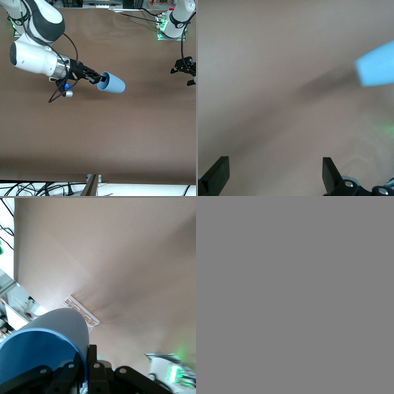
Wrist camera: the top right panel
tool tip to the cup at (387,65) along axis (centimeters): 13
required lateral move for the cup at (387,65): right
